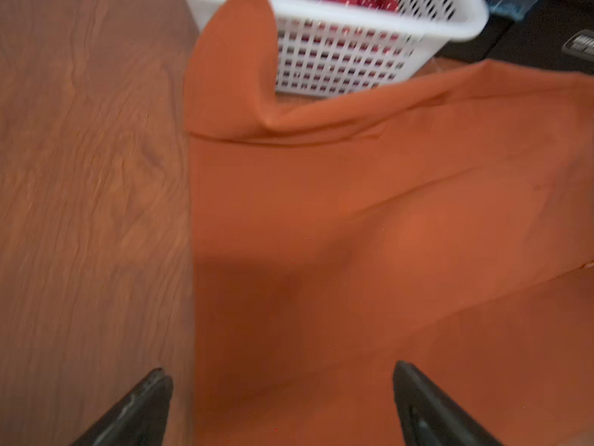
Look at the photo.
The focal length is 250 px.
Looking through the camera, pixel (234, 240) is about 22.2 centimeters away.
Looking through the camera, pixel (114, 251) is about 20.1 centimeters away.
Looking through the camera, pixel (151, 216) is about 21.7 centimeters away.
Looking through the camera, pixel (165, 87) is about 27.5 centimeters away.
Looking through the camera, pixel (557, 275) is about 26.7 centimeters away.
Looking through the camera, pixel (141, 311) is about 18.7 centimeters away.
